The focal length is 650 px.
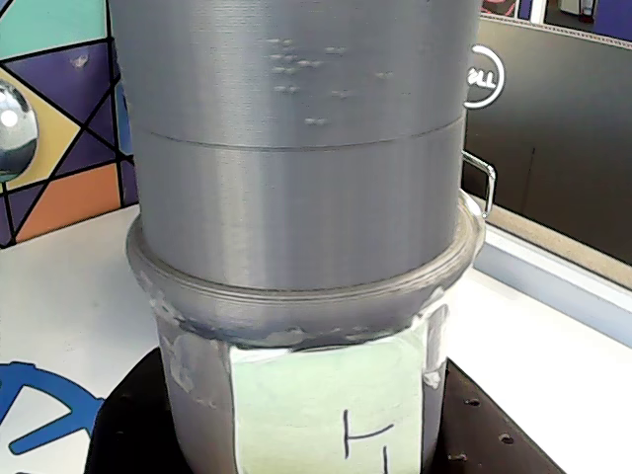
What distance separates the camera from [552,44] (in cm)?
47.0

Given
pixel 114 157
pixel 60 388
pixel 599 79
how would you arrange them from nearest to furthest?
pixel 60 388, pixel 114 157, pixel 599 79

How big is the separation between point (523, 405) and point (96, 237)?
0.175 metres

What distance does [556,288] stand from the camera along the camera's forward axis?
229 millimetres

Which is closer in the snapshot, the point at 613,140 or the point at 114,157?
the point at 114,157

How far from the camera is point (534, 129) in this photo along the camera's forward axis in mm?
498

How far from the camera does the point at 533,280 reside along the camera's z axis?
0.773ft

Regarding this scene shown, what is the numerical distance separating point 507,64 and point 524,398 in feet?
1.175

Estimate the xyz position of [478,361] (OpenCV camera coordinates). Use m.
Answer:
(0.046, 0.041, 0.209)

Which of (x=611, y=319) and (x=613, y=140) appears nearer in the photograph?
(x=611, y=319)

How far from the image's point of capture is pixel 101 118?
0.256 m

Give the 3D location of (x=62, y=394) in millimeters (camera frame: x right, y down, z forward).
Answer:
(-80, 47, 183)

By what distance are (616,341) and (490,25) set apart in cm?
34.0

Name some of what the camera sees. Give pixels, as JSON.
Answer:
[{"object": "salt", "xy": [297, 198]}]

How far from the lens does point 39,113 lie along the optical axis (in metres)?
0.238

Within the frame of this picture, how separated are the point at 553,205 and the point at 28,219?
38.9 cm

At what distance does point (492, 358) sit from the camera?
0.687ft

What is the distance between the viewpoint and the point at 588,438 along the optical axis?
18.1 cm
